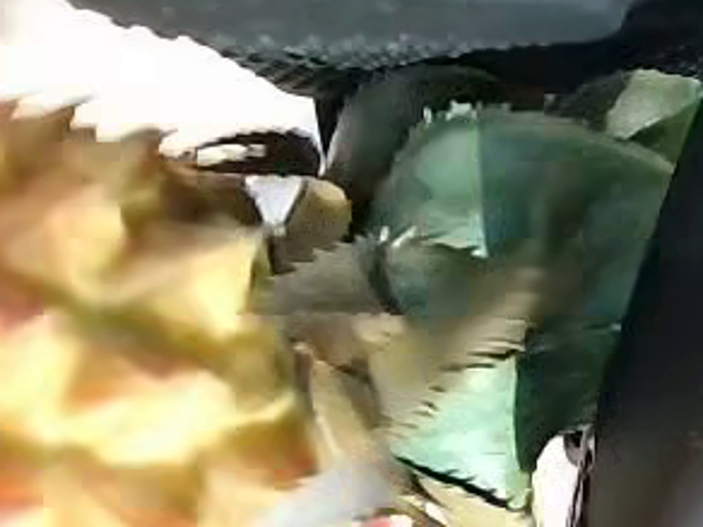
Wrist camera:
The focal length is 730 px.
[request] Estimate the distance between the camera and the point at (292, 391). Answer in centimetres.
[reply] 9.9 centimetres
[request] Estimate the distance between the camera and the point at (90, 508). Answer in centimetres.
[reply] 9.6 centimetres
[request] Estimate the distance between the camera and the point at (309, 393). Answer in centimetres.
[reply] 9.8 centimetres
